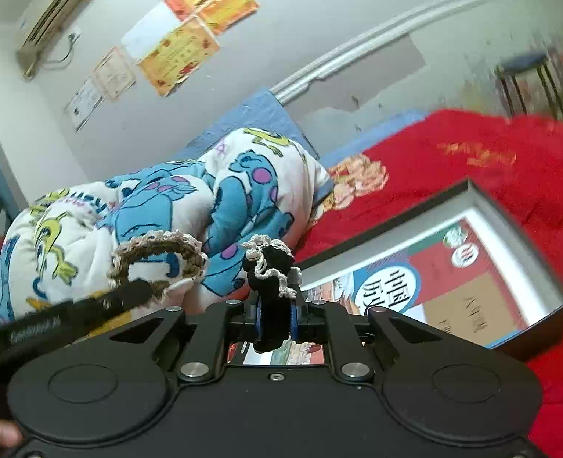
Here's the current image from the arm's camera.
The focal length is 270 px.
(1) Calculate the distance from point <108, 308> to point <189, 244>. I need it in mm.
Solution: Measured in 3D, the distance from point <108, 308> to point <189, 244> is 98 mm.
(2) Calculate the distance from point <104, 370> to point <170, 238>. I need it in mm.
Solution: Measured in 3D, the distance from point <104, 370> to point <170, 238> is 179 mm.
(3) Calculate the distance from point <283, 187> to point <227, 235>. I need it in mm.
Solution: Measured in 3D, the distance from point <283, 187> to point <227, 235> is 134 mm.
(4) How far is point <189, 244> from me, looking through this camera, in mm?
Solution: From the viewpoint of this photo, point <189, 244> is 224 mm away.
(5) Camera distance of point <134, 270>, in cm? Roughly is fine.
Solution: From where the picture was taken, point <134, 270> is about 38 cm away.
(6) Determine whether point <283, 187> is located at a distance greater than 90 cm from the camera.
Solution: No.
